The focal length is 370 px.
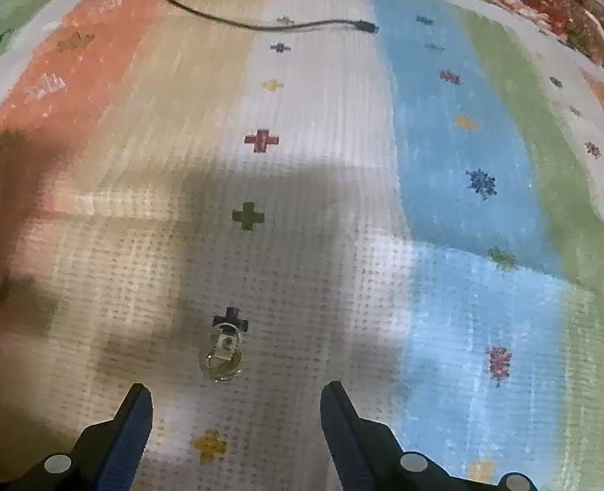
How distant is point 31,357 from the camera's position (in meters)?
0.14

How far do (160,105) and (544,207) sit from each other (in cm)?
27.2

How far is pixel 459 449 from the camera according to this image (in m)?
0.15

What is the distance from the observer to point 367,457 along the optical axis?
0.08m

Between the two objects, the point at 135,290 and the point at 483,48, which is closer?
the point at 135,290

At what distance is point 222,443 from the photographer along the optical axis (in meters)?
0.14

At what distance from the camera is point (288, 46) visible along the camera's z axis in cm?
26.7

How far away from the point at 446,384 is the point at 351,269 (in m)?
0.07

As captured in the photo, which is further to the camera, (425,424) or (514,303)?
(514,303)

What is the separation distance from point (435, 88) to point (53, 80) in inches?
11.95

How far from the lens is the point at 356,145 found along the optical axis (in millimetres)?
219

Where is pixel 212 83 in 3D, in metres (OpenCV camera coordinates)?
(-0.057, -0.115, 0.237)

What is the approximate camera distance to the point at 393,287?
0.578 feet

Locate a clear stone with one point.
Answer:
(222,358)

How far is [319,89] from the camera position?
0.24 metres

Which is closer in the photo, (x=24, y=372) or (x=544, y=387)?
(x=24, y=372)

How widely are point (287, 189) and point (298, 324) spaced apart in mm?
73

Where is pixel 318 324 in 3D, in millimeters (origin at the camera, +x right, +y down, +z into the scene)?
(8, 35, 165)
